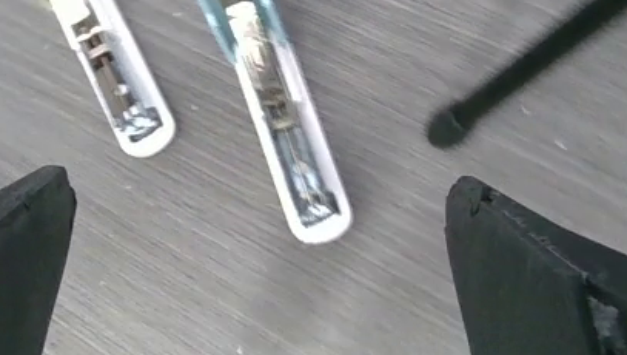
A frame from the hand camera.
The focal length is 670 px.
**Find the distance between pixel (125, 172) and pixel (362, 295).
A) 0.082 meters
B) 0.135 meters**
B)

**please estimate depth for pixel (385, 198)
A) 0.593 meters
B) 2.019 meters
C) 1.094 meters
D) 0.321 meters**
D)

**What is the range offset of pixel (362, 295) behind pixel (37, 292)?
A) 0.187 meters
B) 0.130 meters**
A)

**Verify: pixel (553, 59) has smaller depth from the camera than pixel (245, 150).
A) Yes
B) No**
A)

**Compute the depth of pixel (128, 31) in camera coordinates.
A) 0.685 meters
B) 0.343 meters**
B)

